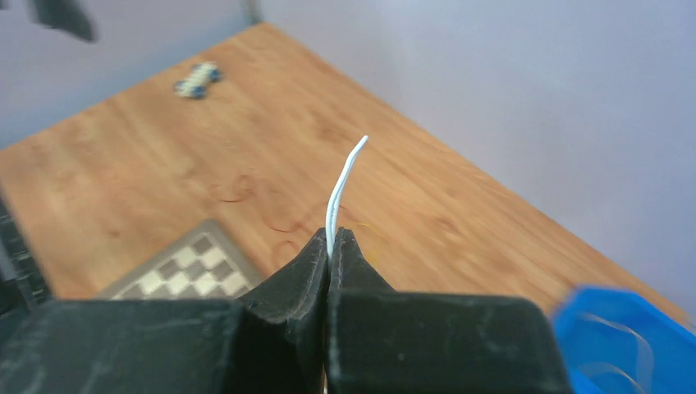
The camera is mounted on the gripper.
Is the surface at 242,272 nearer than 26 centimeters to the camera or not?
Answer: no
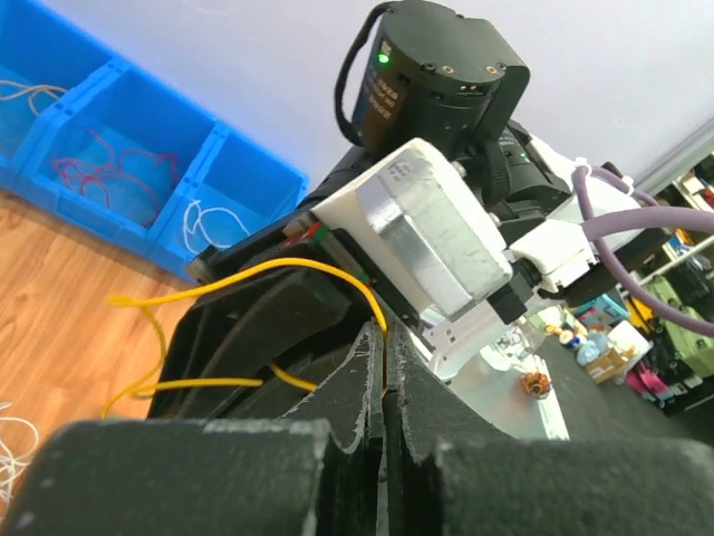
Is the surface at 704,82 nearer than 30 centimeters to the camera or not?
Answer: no
